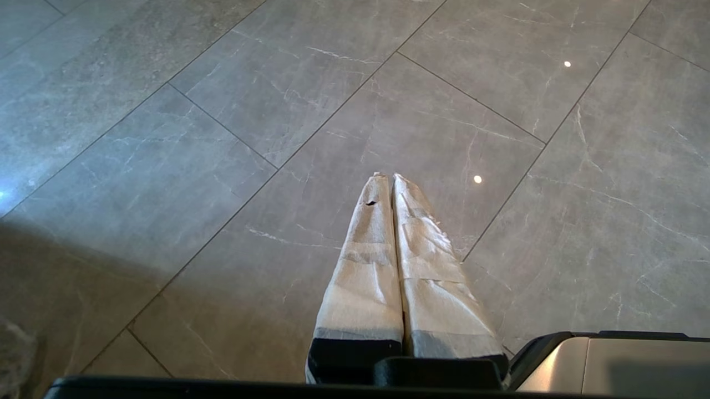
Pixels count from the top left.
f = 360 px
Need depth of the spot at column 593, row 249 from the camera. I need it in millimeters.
696 millimeters.
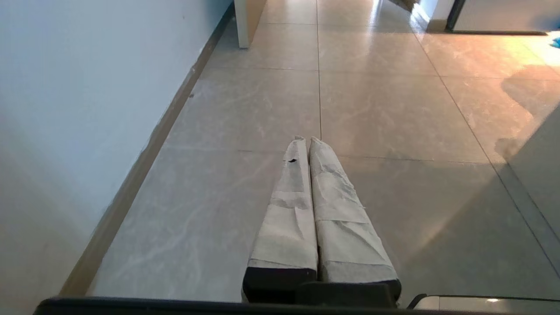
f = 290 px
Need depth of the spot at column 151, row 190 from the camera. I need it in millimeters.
918 millimeters.
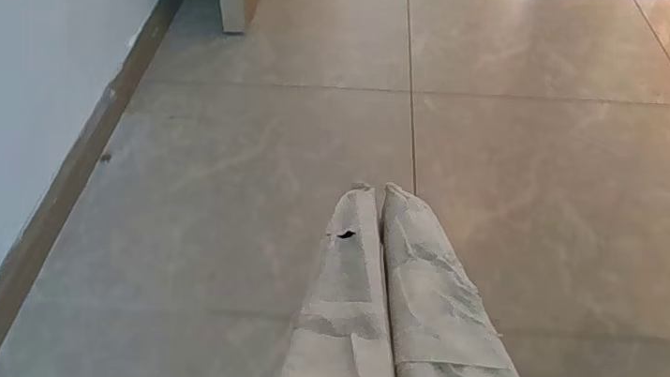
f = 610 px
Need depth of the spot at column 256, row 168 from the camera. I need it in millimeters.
1144 millimeters.
